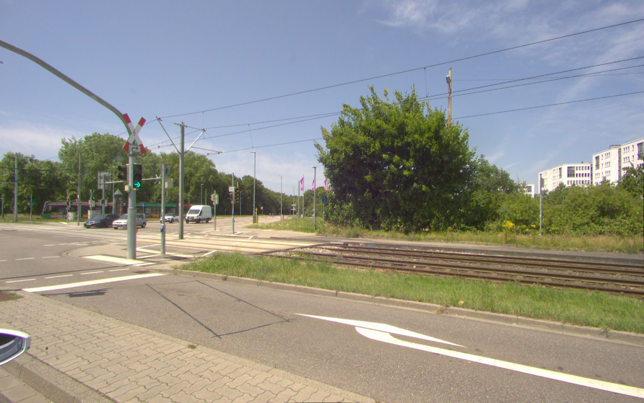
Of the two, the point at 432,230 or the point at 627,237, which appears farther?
the point at 432,230

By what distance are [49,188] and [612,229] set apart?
8972 cm

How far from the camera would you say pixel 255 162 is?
39.6 metres

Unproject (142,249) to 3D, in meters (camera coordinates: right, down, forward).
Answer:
(-7.95, 1.77, 14.58)

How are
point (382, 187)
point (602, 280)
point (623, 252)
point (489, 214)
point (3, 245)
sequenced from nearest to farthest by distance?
point (602, 280) < point (3, 245) < point (623, 252) < point (489, 214) < point (382, 187)

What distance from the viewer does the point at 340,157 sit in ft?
80.0

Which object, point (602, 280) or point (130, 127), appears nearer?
point (602, 280)

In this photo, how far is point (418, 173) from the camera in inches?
876

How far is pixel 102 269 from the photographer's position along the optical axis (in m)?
9.02

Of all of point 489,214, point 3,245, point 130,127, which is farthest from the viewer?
point 489,214

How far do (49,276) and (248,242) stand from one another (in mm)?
10978

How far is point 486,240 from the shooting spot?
19563mm

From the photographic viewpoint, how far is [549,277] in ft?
30.3

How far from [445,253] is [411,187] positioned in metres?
7.82

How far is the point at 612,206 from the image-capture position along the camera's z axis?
57.8 feet

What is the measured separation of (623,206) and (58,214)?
74733mm

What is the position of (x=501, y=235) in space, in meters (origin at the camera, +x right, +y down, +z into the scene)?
(10.58, 1.59, 19.40)

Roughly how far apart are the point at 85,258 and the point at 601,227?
2389 cm

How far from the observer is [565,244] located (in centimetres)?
1740

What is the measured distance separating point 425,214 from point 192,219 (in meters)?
38.0

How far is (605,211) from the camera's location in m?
18.2

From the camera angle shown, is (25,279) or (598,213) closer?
(25,279)

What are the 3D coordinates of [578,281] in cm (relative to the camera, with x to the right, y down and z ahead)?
(686, 191, 884)
